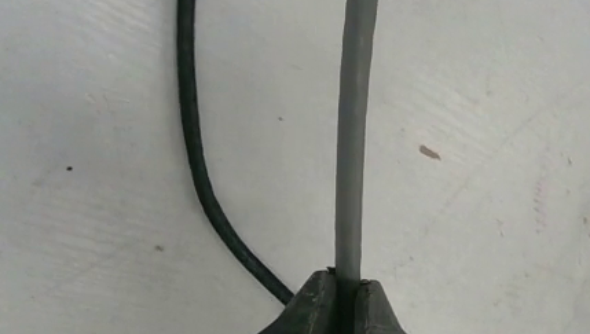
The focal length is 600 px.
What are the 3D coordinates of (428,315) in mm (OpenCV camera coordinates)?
(68, 75, 292)

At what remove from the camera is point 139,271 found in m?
0.235

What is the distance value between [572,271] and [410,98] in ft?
0.512

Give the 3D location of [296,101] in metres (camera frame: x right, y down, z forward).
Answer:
(0.001, -0.026, 0.241)

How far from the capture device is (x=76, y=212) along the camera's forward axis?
0.222 meters

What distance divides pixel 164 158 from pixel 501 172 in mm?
161

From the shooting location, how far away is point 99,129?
0.218 m

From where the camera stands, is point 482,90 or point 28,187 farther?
point 482,90

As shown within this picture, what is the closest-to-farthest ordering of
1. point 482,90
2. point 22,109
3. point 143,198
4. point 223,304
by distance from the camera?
1. point 22,109
2. point 143,198
3. point 223,304
4. point 482,90

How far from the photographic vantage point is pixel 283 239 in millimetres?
254

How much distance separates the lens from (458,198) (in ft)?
0.924

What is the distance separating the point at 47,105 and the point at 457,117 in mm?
167

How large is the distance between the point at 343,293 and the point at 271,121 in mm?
115

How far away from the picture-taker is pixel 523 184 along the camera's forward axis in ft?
0.968

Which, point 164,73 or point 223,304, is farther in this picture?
point 223,304

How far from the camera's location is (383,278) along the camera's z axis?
0.909ft

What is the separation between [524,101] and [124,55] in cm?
18.2

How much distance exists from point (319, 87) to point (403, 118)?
0.042 m

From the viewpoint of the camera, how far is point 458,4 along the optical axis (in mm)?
257

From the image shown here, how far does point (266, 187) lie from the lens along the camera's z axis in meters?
0.245

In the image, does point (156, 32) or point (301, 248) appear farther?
point (301, 248)

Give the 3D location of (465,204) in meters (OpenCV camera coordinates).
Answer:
(0.084, 0.018, 0.285)

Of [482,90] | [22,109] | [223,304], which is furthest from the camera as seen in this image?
[482,90]
